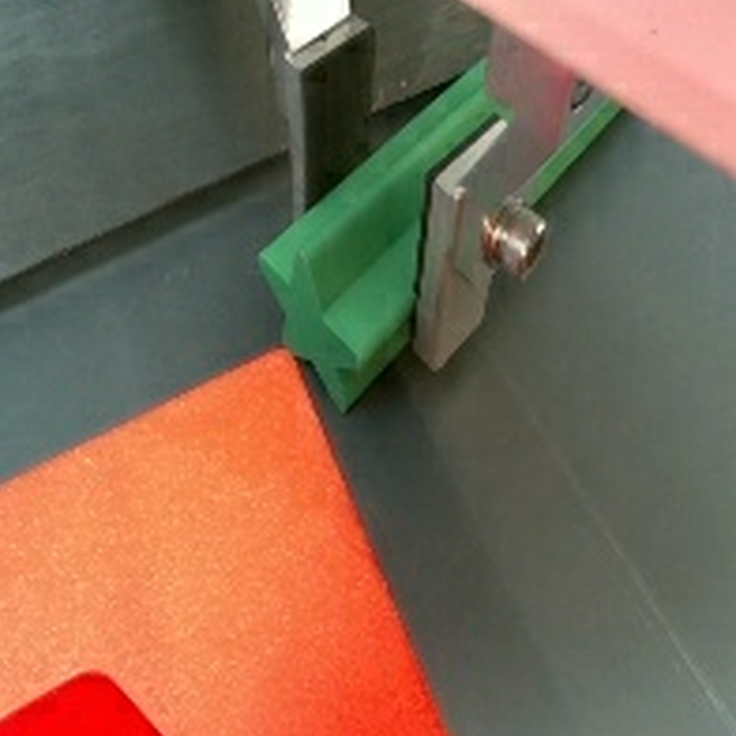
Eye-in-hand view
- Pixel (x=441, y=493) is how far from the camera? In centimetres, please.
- Approximately 13.4 centimetres.
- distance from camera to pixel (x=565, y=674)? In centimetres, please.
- Approximately 11.6 centimetres.
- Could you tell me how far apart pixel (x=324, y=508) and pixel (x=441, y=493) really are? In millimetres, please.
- Approximately 61 millimetres.
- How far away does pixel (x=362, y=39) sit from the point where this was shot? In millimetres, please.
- Approximately 134 millimetres.
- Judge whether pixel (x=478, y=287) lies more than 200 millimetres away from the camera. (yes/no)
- No.
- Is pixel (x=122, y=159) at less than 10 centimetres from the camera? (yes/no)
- No.
